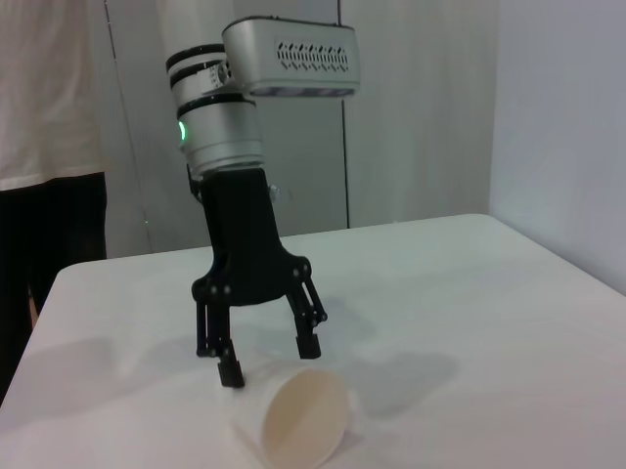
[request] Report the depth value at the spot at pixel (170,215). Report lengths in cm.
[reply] 203
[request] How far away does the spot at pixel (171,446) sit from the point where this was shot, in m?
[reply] 0.46
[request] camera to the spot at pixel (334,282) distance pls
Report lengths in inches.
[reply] 28
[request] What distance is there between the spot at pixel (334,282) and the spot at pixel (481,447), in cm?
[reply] 31
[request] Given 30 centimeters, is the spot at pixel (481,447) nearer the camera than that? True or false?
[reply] false
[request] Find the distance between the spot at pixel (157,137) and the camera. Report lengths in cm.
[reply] 193
